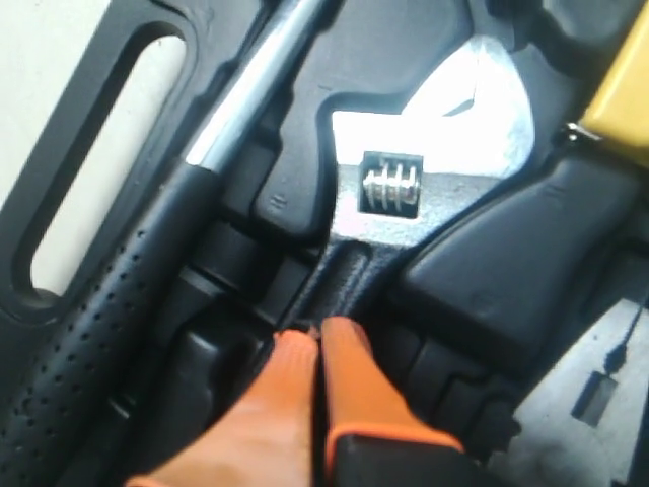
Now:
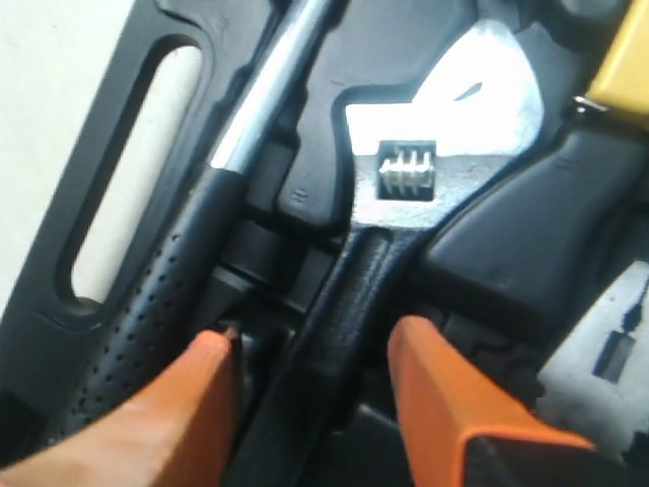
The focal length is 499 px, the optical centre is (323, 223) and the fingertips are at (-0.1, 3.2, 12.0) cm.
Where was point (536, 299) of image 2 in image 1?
[517, 330]
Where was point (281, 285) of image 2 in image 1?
[252, 294]
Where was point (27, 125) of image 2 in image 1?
out of view
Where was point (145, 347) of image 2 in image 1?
[100, 348]
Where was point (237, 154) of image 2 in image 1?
[214, 152]
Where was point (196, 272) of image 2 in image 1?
[160, 273]
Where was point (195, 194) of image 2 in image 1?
[166, 189]
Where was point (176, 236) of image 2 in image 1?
[143, 233]
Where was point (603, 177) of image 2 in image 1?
[593, 208]
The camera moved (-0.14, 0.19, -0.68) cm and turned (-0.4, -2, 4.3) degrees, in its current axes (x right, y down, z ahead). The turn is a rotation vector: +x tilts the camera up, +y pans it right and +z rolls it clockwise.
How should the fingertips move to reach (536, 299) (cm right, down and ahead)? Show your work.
Same point in image 1: (517, 330)
Lens distortion: small
Without the rotation = (517, 330) rotated by (0.4, 2, -4.3) degrees = (545, 312)
Disparity in y = 312 - 299 = 13 px
Pixels from centre = 312 - 223 = 89 px
Depth = (focal length * move down - pixels from centre * move ahead) / disparity = (499 * 0.19 - 89 * (-0.68)) / 13 = (94.81 - (-60.52)) / 13 = 155.33 / 13 = 11.9 cm
Right of the camera = (x - centre x) * depth / focal length = (536 - 323) * 11.9 / 499 = 5.1 cm
Down from the camera = (y - centre y) * depth / focal length = (299 - 223) * 11.9 / 499 = 1.8 cm
From the fingertips = (right, down, depth) - fingertips = (5.1, 1.8, 11.9) - (-0.1, 3.2, 12.0) = (5.2, -1.4, -0.1) cm
Between the fingers? no
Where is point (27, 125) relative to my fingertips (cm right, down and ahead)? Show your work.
Same point in image 1: out of view, so can't triangulate
Estimated depth ~ 20.9 cm
Right of the camera ~ -12.2 cm
Down from the camera ~ -4.1 cm
From the fingertips = (right, down, depth) - fingertips = (-12.2, -4.1, 20.9) - (-0.1, 3.2, 12.0) = (-12.1, -7.3, 8.9) cm
Between the fingers? no
